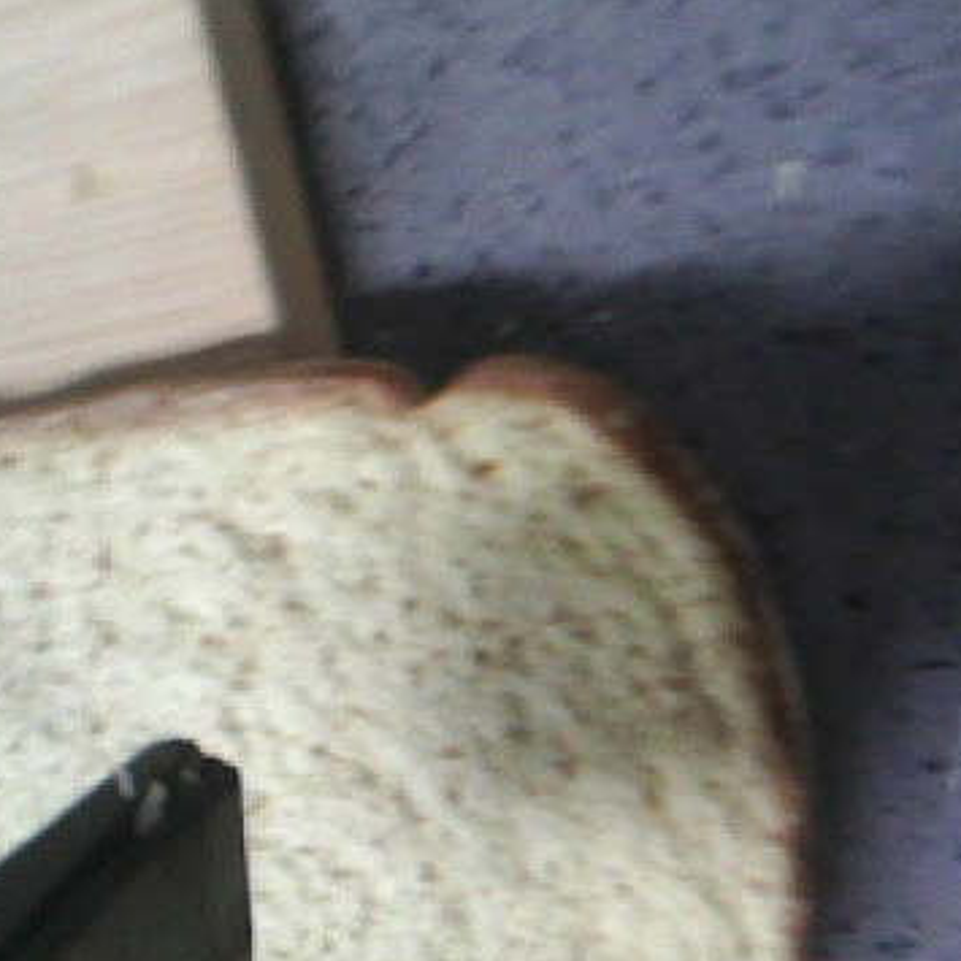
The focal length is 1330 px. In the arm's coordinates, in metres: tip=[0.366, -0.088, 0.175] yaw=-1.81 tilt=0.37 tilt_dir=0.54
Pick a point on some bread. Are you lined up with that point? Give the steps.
Bread: pixel (466, 626)
Going straight down, the gripper lands at: (741, 707)
Offset right in the image ≈ -0.032 m
Offset up in the image ≈ 0.009 m
Image right, in the arm's axes = (cos(yaw), sin(yaw)) = (cos(-1.81), sin(-1.81)) = (-0.237, -0.972)
Image up, in the arm's axes = (-sin(yaw), cos(yaw)) = (0.972, -0.237)
Move = offset right × image right + offset up × image up = -0.032 × (-0.237, -0.972) + 0.009 × (0.972, -0.237) = (0.016, 0.029) m
Target = tip + move = (0.366, -0.088) + (0.016, 0.029) = (0.382, -0.059) m
Distance to move = √(0.016² + 0.029²) = 0.033 m
Lined up (within 0.02 m)? 0.033 ≥ 0.02, so no
